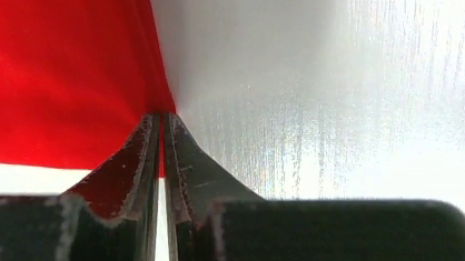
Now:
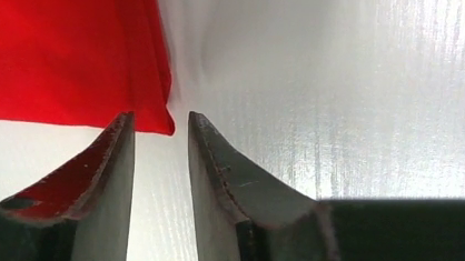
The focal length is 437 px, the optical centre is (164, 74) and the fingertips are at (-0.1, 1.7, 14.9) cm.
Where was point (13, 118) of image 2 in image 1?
[11, 161]
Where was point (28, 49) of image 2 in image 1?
[23, 99]
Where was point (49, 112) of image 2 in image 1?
[47, 156]
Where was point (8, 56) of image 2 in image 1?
[5, 103]
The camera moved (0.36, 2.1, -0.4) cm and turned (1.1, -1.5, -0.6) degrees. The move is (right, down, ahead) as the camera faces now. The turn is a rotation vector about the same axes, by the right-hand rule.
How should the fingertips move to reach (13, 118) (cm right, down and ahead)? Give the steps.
Same point in image 1: (11, 161)
Lens distortion: small
Without the rotation = (11, 161) rotated by (-1.1, 1.5, 0.6) degrees = (22, 167)
Parallax in y = 167 - 118 = 49 px
Pixels from centre = 167 - 74 = 93 px
Depth = (focal length * move down - pixels from centre * move ahead) / parallax = (437 * 2.1 - 93 * (-0.4)) / 49 = (917.7 - (-37.2)) / 49 = 954.9 / 49 = 19.5 cm
Right of the camera = (x - centre x) * depth / focal length = (13 - 164) * 19.5 / 437 = -6.7 cm
Down from the camera = (y - centre y) * depth / focal length = (118 - 74) * 19.5 / 437 = 2.0 cm
From the fingertips = (right, down, depth) - fingertips = (-6.7, 2.0, 19.5) - (-0.1, 1.7, 14.9) = (-6.6, 0.3, 4.6) cm
Between the fingers? no
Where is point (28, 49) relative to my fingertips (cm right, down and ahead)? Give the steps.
Same point in image 1: (23, 99)
Lens distortion: small
Without the rotation = (23, 99) rotated by (-1.1, 1.5, 0.6) degrees = (35, 106)
Parallax in y = 106 - 49 = 57 px
Pixels from centre = 106 - 74 = 32 px
Depth = (focal length * move down - pixels from centre * move ahead) / parallax = (437 * 2.1 - 32 * (-0.4)) / 57 = (917.7 - (-12.8)) / 57 = 930.5 / 57 = 16.3 cm
Right of the camera = (x - centre x) * depth / focal length = (28 - 164) * 16.3 / 437 = -5.1 cm
Down from the camera = (y - centre y) * depth / focal length = (49 - 74) * 16.3 / 437 = -0.9 cm
From the fingertips = (right, down, depth) - fingertips = (-5.1, -0.9, 16.3) - (-0.1, 1.7, 14.9) = (-5.0, -2.6, 1.4) cm
Between the fingers? no
